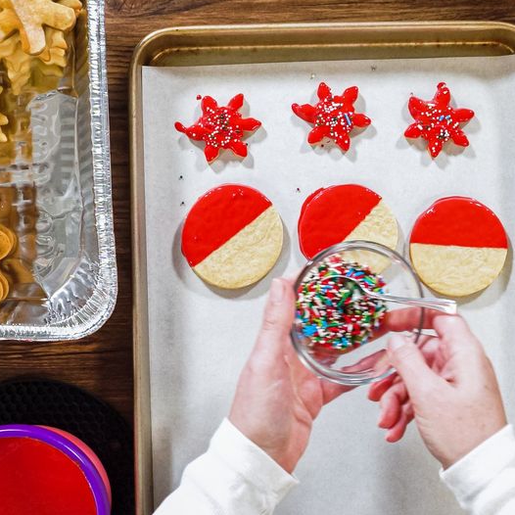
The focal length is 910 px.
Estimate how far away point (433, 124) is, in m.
0.731
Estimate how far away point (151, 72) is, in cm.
73.1
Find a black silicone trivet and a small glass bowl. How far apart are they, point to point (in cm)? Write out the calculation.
Black silicone trivet: pixel (58, 416), depth ≈ 72.8 cm
Small glass bowl: pixel (373, 349), depth ≈ 71.1 cm
Offset in the image plane ≈ 25.7 cm
Depth offset = 72.8 − 71.1 = 1.7 cm
Total distance = √(offset in the image plane² + depth offset²) = √(25.7² + 1.7²) = 25.8 cm
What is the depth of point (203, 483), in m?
0.634
